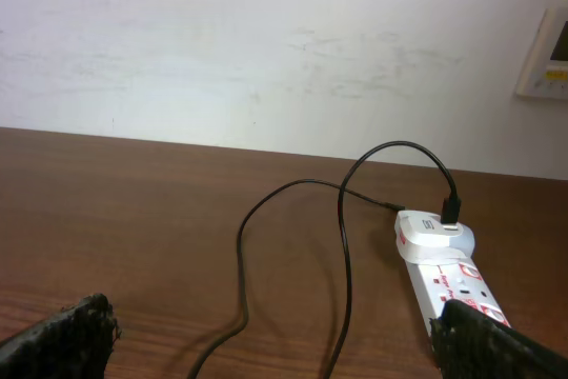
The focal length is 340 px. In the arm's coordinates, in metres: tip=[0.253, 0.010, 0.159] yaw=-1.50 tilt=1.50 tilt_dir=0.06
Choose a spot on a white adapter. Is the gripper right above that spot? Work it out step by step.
White adapter: at (435, 247)
Where the gripper would land: below the image
Gap right in the image ≈ 0.160 m
Gap up in the image ≈ 0.198 m
Image right, in the arm's axes = (cos(yaw), sin(yaw)) = (cos(-1.50), sin(-1.50)) = (0.071, -0.997)
Image up, in the arm's axes = (-sin(yaw), cos(yaw)) = (0.997, 0.071)
Move = gap right × image right + gap up × image up = 0.160 × (0.071, -0.997) + 0.198 × (0.997, 0.071) = (0.209, -0.145) m
Target = tip + move = (0.253, 0.010) + (0.209, -0.145) = (0.462, -0.135) m
Length of the move = √(0.209² + (-0.145)²) = 0.254 m
Lined up (within 0.02 m)? 0.254 ≥ 0.02, so no
